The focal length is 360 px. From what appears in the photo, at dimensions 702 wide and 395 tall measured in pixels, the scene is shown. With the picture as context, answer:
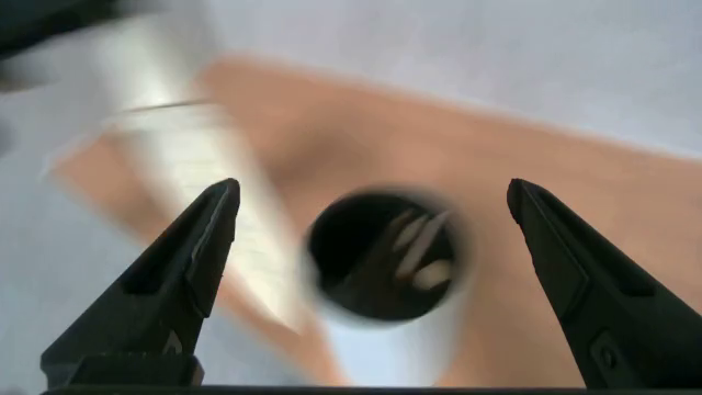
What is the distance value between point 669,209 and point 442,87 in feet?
1.418

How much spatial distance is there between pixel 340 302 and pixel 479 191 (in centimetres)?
41.3

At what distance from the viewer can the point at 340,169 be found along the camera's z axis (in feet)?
2.424

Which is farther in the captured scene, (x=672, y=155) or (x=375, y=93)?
(x=375, y=93)

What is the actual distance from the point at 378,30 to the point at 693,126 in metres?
0.548

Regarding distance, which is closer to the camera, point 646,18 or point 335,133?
point 646,18

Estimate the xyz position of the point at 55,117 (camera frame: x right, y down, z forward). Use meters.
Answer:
(-0.702, -0.190, 0.826)

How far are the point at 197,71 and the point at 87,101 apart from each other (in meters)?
0.302

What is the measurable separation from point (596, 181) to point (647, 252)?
148mm

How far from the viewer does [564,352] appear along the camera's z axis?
0.422 meters

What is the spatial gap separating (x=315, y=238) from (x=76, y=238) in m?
0.889

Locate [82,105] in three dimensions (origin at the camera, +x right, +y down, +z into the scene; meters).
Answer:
(-0.662, -0.227, 0.860)

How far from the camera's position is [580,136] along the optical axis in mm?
621

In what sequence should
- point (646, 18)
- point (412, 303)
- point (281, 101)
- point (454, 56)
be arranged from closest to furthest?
point (412, 303) → point (646, 18) → point (454, 56) → point (281, 101)

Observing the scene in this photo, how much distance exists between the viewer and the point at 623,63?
51.5 cm

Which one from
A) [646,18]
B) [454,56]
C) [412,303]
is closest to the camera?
[412,303]

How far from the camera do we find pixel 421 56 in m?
0.706

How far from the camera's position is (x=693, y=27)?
44.9 cm

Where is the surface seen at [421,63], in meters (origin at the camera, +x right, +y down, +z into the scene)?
(0.143, -0.273, 0.715)

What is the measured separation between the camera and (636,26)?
479 mm

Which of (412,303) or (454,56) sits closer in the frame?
(412,303)

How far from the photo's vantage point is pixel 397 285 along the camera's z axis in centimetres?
30.9

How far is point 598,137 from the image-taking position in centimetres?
60.7
